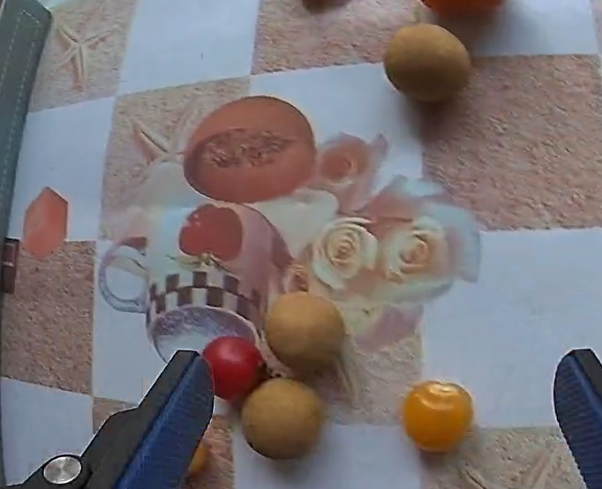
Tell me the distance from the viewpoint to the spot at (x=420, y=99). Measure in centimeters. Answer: 17.0 centimeters
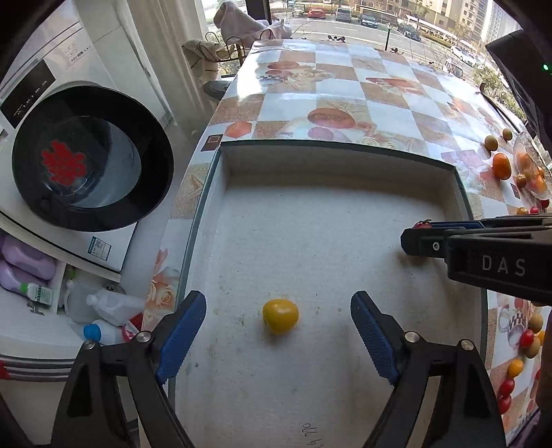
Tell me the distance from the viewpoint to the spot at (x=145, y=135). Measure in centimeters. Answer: 34.5 centimeters
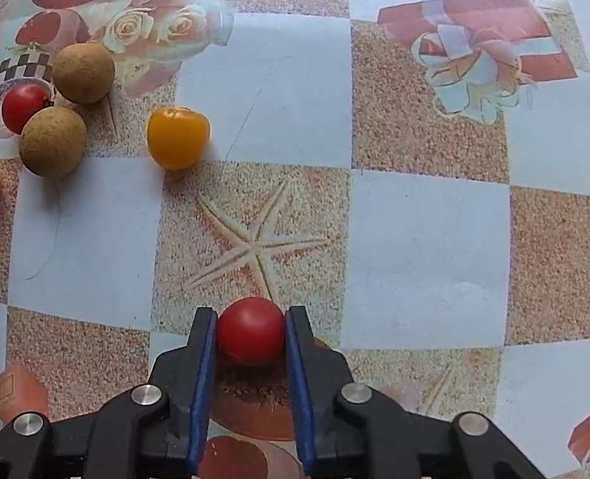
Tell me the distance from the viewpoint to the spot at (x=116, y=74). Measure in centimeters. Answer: 13.4 centimeters
